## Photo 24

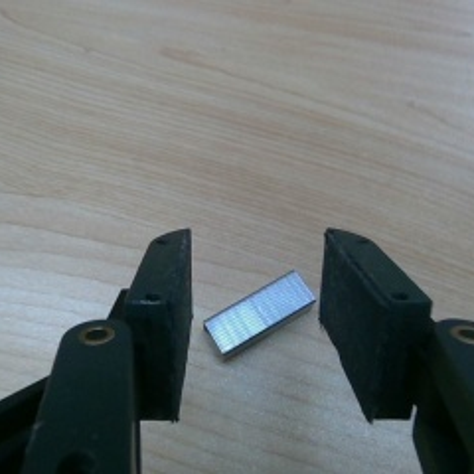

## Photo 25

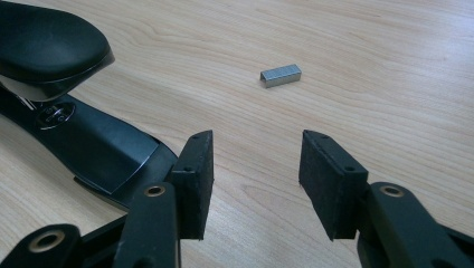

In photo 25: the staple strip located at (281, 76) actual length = 0.04 meters.
